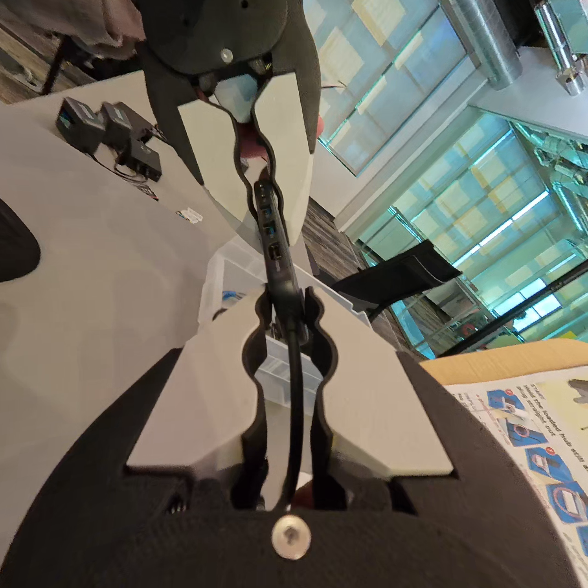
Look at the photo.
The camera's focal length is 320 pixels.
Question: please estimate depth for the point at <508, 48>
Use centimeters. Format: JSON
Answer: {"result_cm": 395.3}

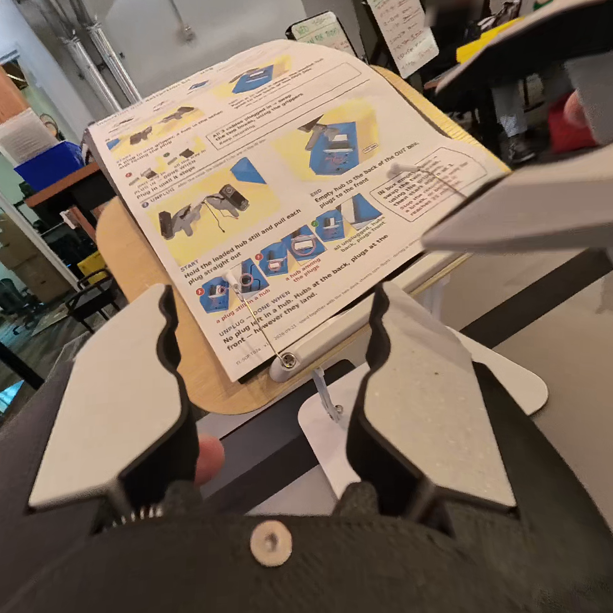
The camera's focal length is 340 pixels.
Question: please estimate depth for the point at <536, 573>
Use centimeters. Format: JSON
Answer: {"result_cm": 5.2}

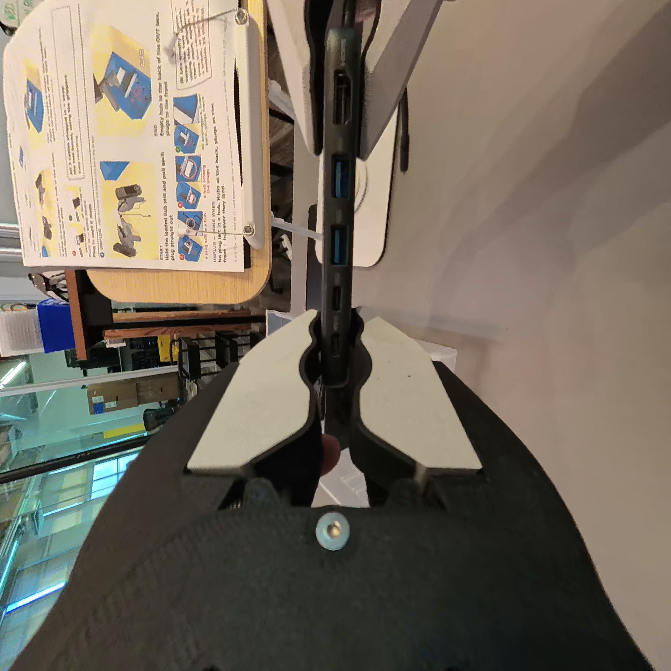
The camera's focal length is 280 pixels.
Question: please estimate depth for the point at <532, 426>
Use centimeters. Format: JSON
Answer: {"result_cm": 25.8}

